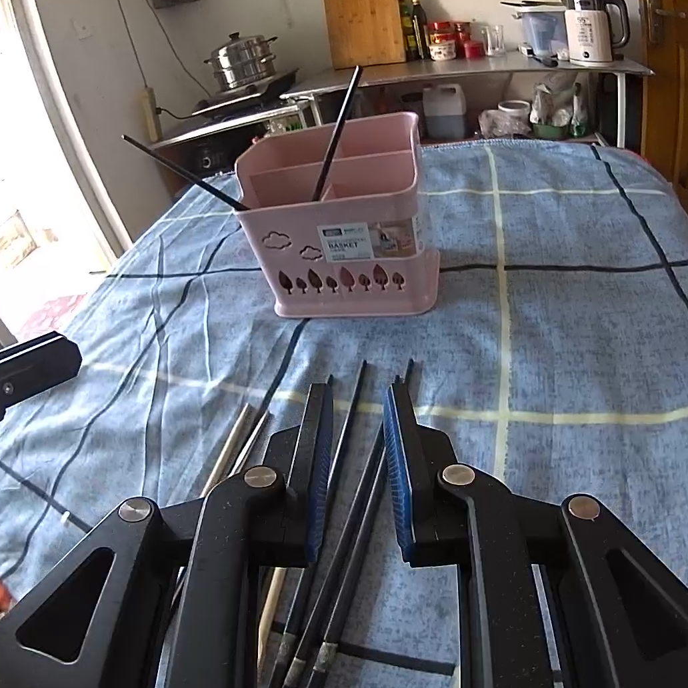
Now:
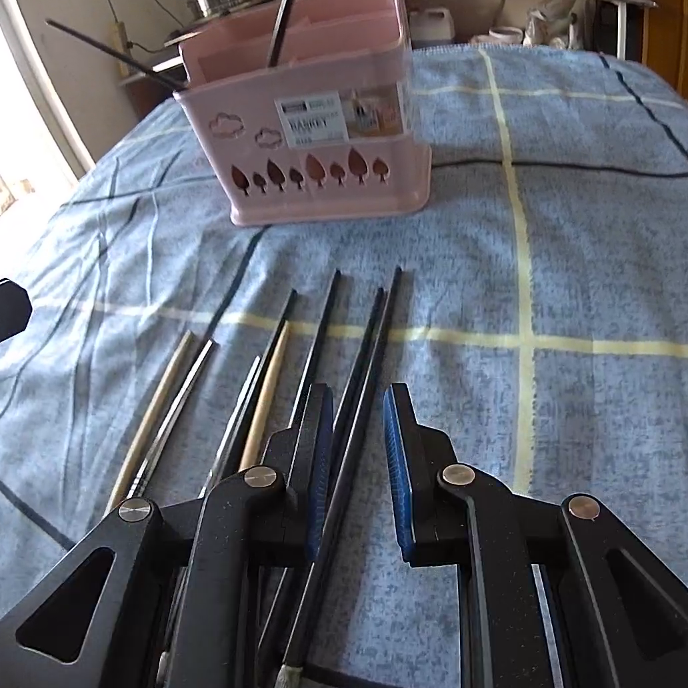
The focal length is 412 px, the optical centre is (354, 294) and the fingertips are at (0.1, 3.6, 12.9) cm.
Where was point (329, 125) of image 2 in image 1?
[359, 247]
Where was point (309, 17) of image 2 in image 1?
[342, 148]
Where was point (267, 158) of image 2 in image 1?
[308, 267]
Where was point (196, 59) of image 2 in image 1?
[248, 176]
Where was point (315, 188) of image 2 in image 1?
[346, 292]
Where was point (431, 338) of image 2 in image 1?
[434, 414]
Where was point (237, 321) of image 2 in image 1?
[287, 398]
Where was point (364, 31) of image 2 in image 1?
[387, 166]
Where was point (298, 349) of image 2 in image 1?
[335, 421]
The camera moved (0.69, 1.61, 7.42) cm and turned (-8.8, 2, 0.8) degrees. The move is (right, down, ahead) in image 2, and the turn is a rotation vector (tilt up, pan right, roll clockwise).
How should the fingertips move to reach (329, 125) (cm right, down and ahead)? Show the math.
Same point in image 1: (359, 247)
Lens distortion: too large to triangulate
Estimated depth ≈ 22.5 cm
Right of the camera ≈ -1.5 cm
Down from the camera ≈ -9.8 cm
Offset = (right, down, depth) − fingertips = (-1.5, -9.8, 22.5) − (0.1, 3.6, 12.9) = (-1.6, -13.4, 9.6) cm
Between the fingers? no
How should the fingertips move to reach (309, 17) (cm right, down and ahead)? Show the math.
Same point in image 1: (342, 148)
Lens distortion: too large to triangulate
Estimated depth ≈ 24.9 cm
Right of the camera ≈ -3.3 cm
Down from the camera ≈ -20.3 cm
Offset = (right, down, depth) − fingertips = (-3.3, -20.3, 24.9) − (0.1, 3.6, 12.9) = (-3.4, -23.9, 12.0) cm
Between the fingers? no
